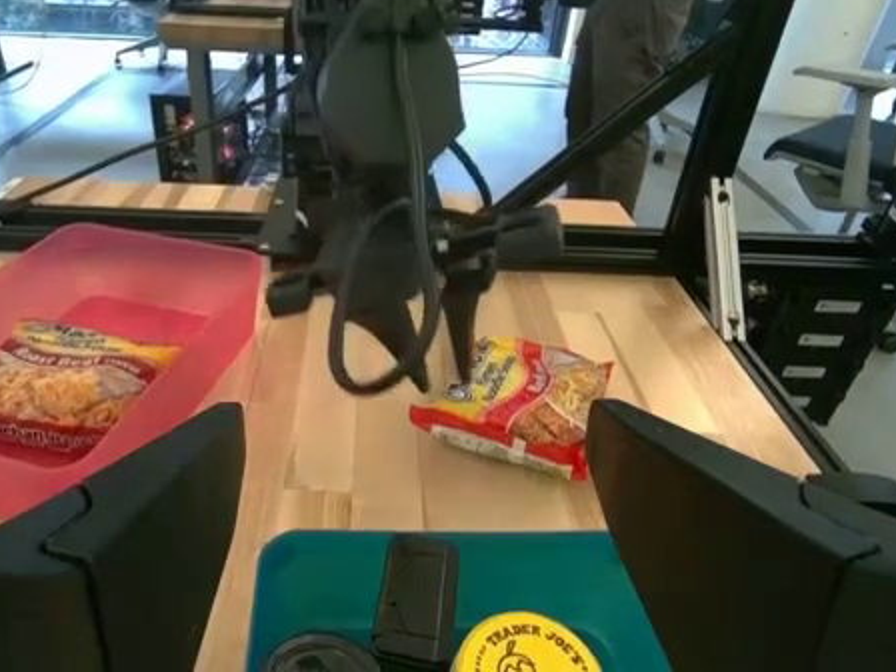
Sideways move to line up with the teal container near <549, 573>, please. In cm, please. 7.7 to the right
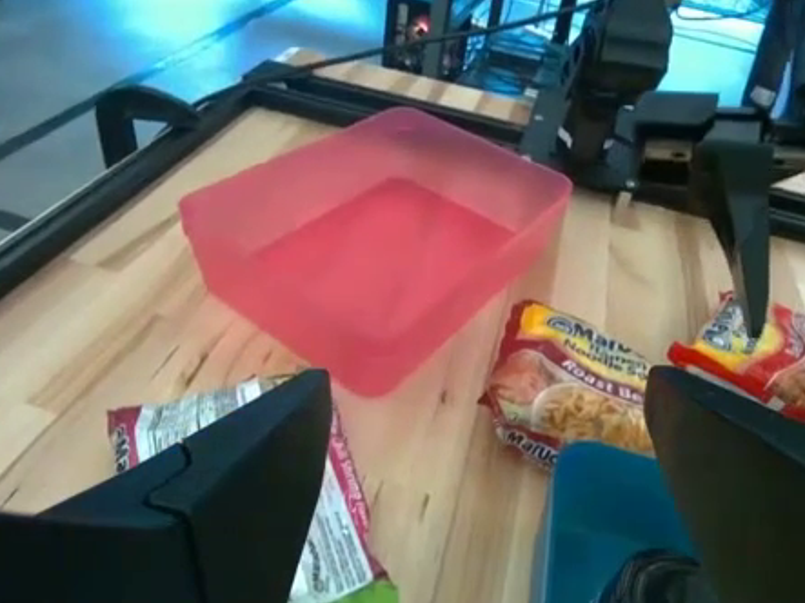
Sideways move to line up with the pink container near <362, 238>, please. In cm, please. 8.1 to the left
